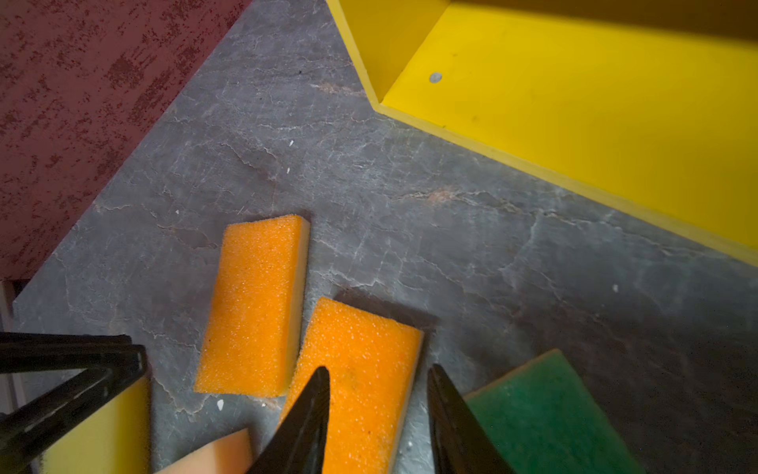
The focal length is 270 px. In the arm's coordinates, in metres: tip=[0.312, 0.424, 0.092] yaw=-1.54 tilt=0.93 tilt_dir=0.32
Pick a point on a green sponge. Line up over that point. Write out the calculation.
Green sponge: pixel (543, 422)
Going straight down, the gripper lands at: (408, 372)
Offset right in the image ≈ 0.060 m
Offset up in the image ≈ -0.018 m
Image right, in the arm's axes = (cos(yaw), sin(yaw)) = (cos(-1.54), sin(-1.54)) = (0.031, -1.000)
Image up, in the arm's axes = (-sin(yaw), cos(yaw)) = (1.000, 0.031)
Move = offset right * image right + offset up * image up = 0.060 * (0.031, -1.000) + (-0.018) * (1.000, 0.031) = (-0.016, -0.061) m
Target = tip + move = (0.312, 0.424) + (-0.016, -0.061) = (0.296, 0.363) m
Length of the move = sqrt((-0.016)^2 + (-0.061)^2) = 0.063 m
Lined up to begin with (within 0.02 m)? 0.063 >= 0.02, so no
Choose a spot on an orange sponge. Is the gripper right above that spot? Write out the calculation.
Orange sponge: pixel (248, 356)
Going straight down, the gripper lands at: (408, 372)
Offset right in the image ≈ -0.108 m
Offset up in the image ≈ 0.007 m
Image right, in the arm's axes = (cos(yaw), sin(yaw)) = (cos(-1.54), sin(-1.54)) = (0.031, -1.000)
Image up, in the arm's axes = (-sin(yaw), cos(yaw)) = (1.000, 0.031)
Move = offset right * image right + offset up * image up = -0.108 * (0.031, -1.000) + 0.007 * (1.000, 0.031) = (0.004, 0.108) m
Target = tip + move = (0.312, 0.424) + (0.004, 0.108) = (0.316, 0.532) m
Length of the move = sqrt(0.004^2 + 0.108^2) = 0.108 m
Lined up (within 0.02 m)? 0.108 >= 0.02, so no
